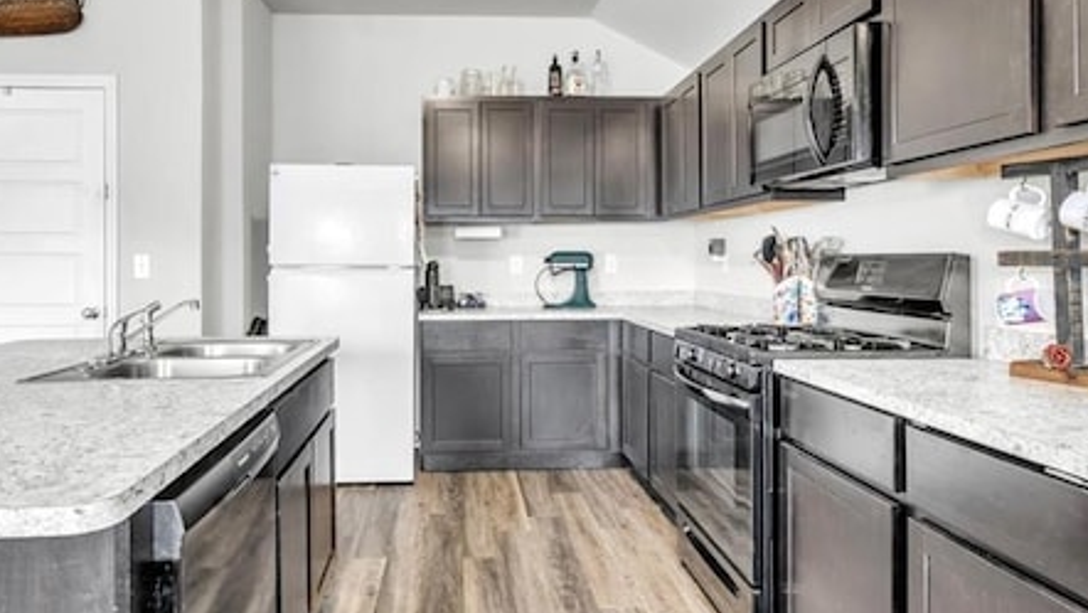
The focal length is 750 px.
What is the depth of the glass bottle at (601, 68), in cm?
476.6
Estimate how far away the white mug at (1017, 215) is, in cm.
190.2
